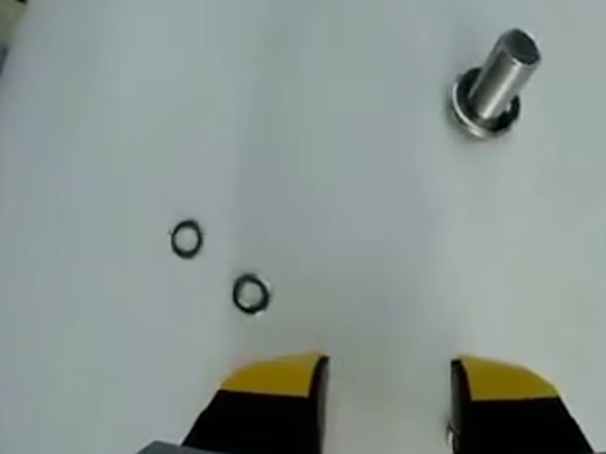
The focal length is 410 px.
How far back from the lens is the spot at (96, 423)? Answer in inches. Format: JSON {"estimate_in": 7.6}
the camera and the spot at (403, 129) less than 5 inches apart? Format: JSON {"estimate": false}
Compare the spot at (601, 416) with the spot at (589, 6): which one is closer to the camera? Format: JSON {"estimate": "spot at (601, 416)"}
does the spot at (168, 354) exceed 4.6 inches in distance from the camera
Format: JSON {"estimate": true}
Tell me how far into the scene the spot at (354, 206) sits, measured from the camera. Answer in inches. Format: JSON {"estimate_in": 7.7}
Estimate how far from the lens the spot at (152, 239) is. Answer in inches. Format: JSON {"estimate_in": 8.0}
